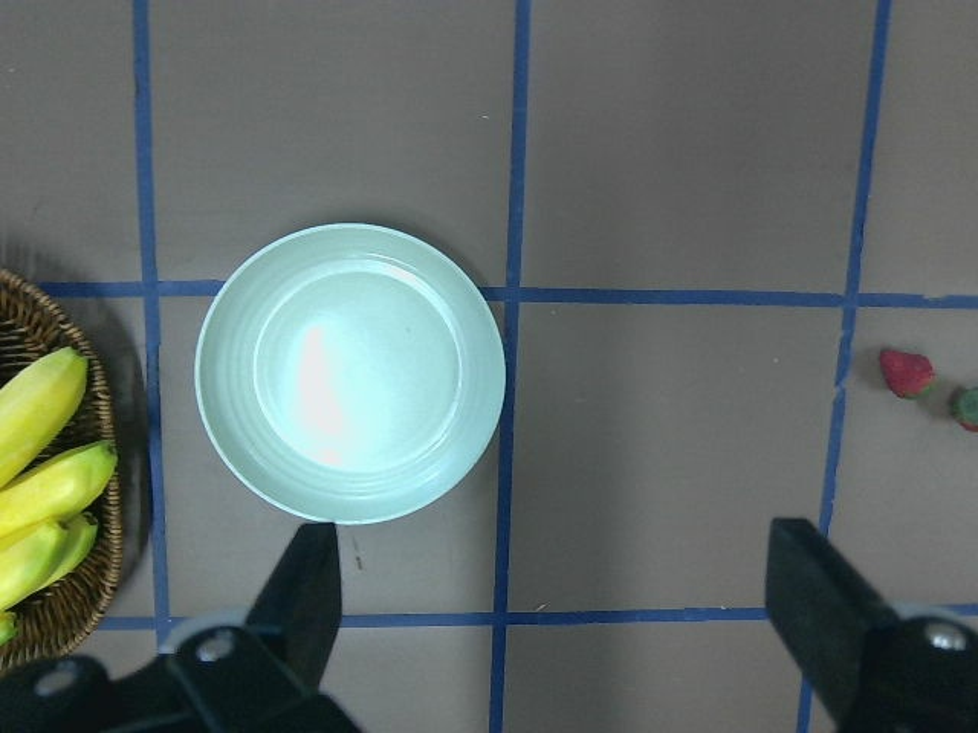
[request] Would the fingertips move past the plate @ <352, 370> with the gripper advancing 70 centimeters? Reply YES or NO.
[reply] YES
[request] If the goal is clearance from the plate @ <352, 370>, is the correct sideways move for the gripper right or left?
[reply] right
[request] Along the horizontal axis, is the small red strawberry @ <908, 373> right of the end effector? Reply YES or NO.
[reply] YES
